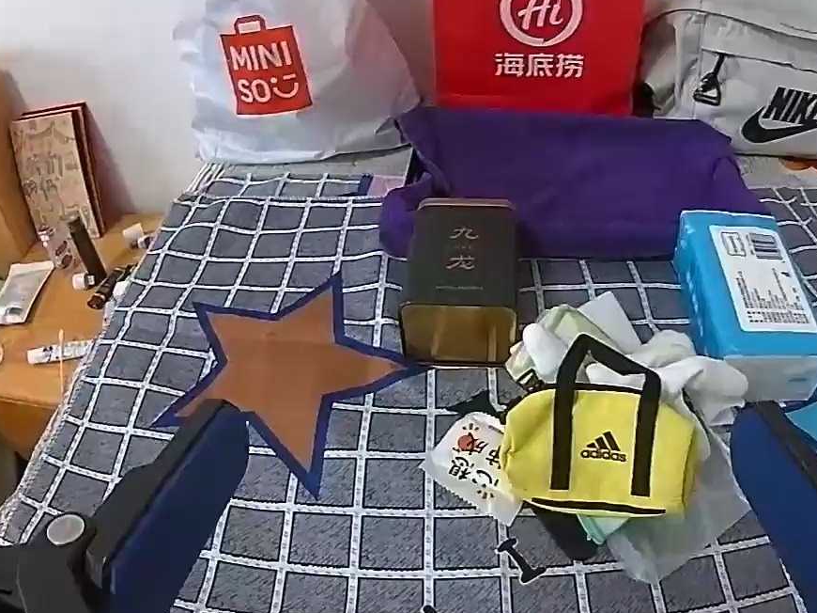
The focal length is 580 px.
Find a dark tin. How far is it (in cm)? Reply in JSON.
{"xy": [459, 283], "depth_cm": 38.5}
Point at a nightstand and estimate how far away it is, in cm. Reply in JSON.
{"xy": [32, 330], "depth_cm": 60.7}
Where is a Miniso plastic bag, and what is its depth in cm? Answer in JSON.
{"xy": [276, 29], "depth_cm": 48.2}
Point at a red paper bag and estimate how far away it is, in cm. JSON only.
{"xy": [539, 1], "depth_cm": 56.8}
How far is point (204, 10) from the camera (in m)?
0.481
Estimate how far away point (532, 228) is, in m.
0.482
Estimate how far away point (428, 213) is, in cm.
44.7
